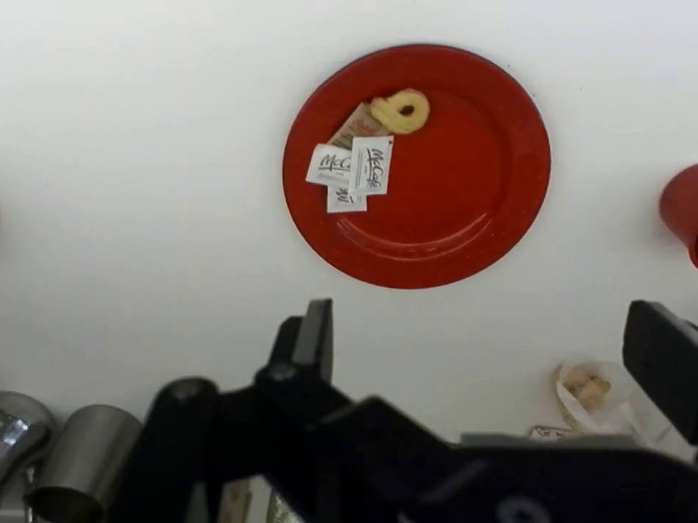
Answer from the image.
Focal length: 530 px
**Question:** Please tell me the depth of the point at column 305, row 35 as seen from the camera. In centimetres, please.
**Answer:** 48.0 centimetres

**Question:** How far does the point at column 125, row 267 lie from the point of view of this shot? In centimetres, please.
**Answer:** 63.3 centimetres

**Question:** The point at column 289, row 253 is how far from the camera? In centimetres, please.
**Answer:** 60.8 centimetres

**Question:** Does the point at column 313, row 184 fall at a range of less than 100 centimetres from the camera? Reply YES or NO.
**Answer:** YES

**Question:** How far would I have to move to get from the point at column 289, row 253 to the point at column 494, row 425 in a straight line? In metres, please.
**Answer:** 0.390 metres

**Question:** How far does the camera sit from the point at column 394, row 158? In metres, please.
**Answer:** 0.534 metres

